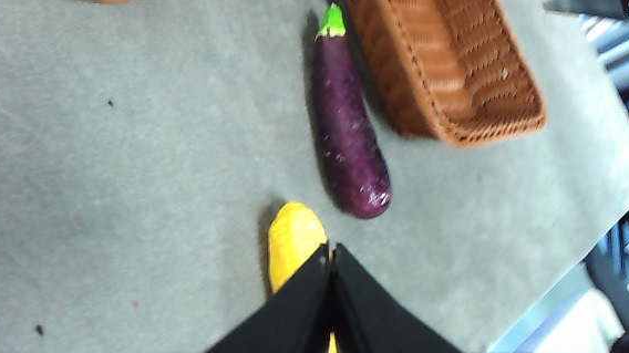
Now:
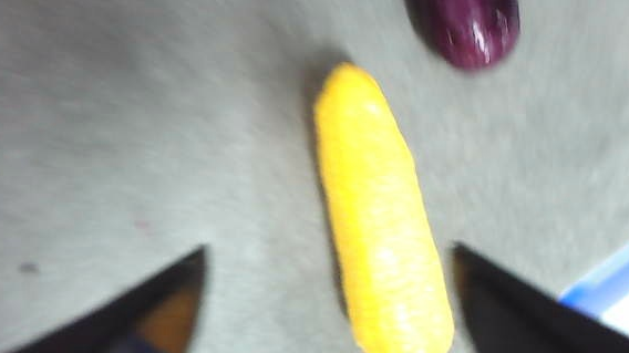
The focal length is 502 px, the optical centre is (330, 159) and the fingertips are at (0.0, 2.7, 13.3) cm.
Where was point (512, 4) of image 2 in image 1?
[388, 178]
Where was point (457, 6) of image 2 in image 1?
[359, 173]
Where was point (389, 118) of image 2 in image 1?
[322, 233]
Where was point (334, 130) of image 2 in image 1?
[286, 236]
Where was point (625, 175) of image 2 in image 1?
[460, 312]
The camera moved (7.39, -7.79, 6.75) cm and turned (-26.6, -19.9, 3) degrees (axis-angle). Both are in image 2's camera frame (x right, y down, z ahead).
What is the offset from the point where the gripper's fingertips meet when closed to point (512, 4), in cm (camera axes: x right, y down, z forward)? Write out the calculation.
In image 1: (388, 178)
Lens distortion: small
Corrected for the turn = (388, 178) rotated by (26.6, 19.9, -3) degrees = (595, -94)
Parallax in y = -94 − 4 = -98 px
Pixels from centre = -94 − 159 = -253 px
Depth = (focal length × move down − pixels from centre × move ahead) / parallax = (502 × (-7.79) − (-253) × 6.75) / (-98) = (-3910.58 − (-1707.75)) / (-98) = -2202.83 / (-98) = 22.5 cm
Right of the camera ≈ 8.0 cm
Down from the camera ≈ -6.8 cm
Offset = (right, down, depth) − fingertips = (8.0, -6.8, 22.5) − (0.0, 2.7, 13.3) = (8.0, -9.5, 9.2) cm
Between the fingers? no
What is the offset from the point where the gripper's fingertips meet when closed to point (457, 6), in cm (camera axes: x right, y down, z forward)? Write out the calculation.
In image 1: (359, 173)
Lens distortion: small
Corrected for the turn = (359, 173) rotated by (26.6, 19.9, -3) degrees = (557, -96)
Parallax in y = -96 − 6 = -102 px
Pixels from centre = -96 − 159 = -255 px
Depth = (focal length × move down − pixels from centre × move ahead) / parallax = (502 × (-7.79) − (-255) × 6.75) / (-102) = (-3910.58 − (-1721.25)) / (-102) = -2189.33 / (-102) = 21.5 cm
Right of the camera = (x − centre x) × depth / focal length = (457 − 330) × 21.5 / 502 = 5.4 cm
Down from the camera = (y − centre y) × depth / focal length = (6 − 159) × 21.5 / 502 = -6.6 cm
Offset = (right, down, depth) − fingertips = (5.4, -6.6, 21.5) − (0.0, 2.7, 13.3) = (5.4, -9.3, 8.2) cm
Between the fingers? no
